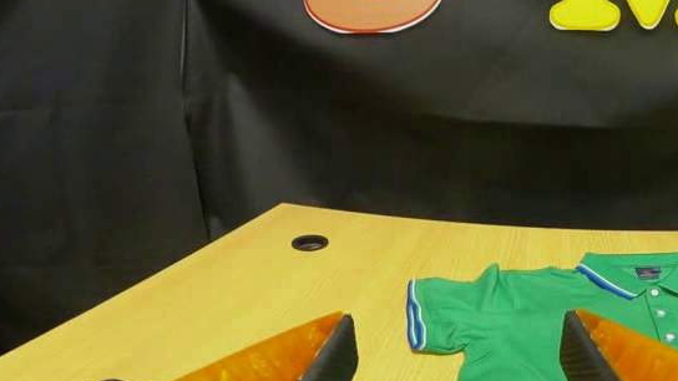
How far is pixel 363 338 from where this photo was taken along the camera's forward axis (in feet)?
1.29

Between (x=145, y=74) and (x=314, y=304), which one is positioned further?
(x=145, y=74)

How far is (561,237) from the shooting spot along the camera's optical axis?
543mm

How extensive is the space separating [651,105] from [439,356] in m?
0.51

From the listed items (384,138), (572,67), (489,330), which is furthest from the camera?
(384,138)

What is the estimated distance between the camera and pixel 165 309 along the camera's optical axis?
0.46 metres

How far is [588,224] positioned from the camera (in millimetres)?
568

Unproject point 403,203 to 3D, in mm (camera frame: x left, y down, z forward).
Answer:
(-116, 27, 723)

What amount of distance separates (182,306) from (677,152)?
0.76m

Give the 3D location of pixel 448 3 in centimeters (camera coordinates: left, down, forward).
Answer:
(-15.9, -34.2, 55.9)

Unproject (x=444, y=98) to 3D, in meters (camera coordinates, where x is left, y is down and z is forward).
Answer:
(-0.166, -0.167, 0.609)

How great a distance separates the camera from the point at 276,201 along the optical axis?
0.85m

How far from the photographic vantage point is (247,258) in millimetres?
604

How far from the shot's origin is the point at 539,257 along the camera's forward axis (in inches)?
19.71

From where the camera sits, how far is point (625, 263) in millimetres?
411

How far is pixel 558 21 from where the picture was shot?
0.48 metres

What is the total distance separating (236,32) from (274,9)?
0.12 meters

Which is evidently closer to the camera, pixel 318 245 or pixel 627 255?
pixel 627 255

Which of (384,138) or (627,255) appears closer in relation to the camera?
(627,255)

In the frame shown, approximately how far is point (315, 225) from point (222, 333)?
31.8 centimetres

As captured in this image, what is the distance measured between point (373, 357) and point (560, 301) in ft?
0.70

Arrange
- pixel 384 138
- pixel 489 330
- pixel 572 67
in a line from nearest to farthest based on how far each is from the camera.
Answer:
pixel 489 330 < pixel 572 67 < pixel 384 138

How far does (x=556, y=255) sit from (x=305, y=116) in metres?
0.53
